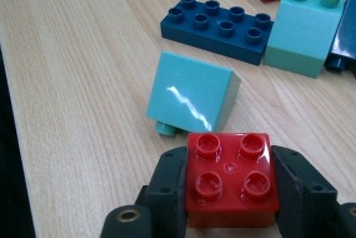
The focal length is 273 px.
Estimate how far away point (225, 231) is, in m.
0.105
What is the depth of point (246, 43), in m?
0.152
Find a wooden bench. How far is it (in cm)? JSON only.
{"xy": [86, 117], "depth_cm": 13.4}
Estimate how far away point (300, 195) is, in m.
0.068
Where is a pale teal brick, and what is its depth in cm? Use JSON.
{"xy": [193, 95], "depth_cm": 11.2}
